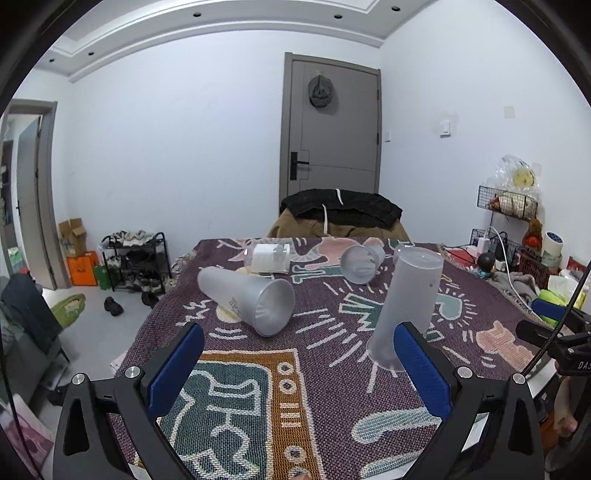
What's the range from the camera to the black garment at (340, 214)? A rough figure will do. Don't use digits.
eight hundred ninety-one millimetres
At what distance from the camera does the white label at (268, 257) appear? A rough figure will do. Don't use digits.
four hundred ninety-nine millimetres
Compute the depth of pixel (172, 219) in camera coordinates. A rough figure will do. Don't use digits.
one thousand seven hundred twenty-eight millimetres
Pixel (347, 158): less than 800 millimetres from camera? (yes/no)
no
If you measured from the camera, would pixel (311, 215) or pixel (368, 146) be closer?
pixel (311, 215)
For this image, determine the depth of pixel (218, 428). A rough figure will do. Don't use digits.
one hundred seventy-three millimetres
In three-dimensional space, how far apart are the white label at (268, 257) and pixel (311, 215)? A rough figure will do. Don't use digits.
four hundred thirty-eight millimetres
